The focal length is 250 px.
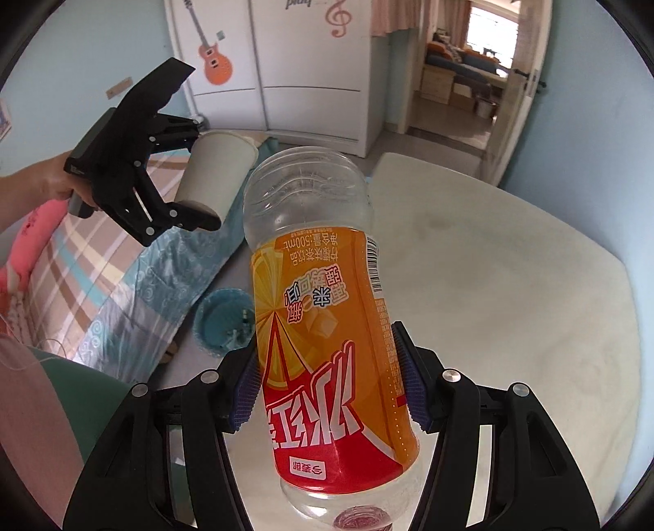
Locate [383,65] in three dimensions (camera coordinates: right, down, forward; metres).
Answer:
(0.366, -1.400, 1.290)

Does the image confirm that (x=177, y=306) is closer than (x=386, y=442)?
No

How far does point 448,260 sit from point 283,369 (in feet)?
0.827

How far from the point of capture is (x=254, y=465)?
16.2 centimetres

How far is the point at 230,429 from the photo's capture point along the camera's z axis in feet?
0.202

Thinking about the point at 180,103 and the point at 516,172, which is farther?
the point at 180,103

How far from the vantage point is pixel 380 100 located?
156.6 centimetres

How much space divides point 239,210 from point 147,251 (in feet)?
1.605

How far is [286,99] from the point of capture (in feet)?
5.085

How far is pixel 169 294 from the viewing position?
83.5 cm

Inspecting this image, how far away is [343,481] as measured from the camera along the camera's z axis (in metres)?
0.060

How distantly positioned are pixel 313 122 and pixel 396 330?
1938 millimetres

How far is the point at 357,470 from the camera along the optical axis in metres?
0.062

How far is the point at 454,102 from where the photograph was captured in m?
2.527

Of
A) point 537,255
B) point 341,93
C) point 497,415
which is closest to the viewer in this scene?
point 497,415

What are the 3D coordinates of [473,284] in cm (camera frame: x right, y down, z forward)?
(16.5, 1.9, 25.6)

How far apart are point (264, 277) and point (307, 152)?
67mm
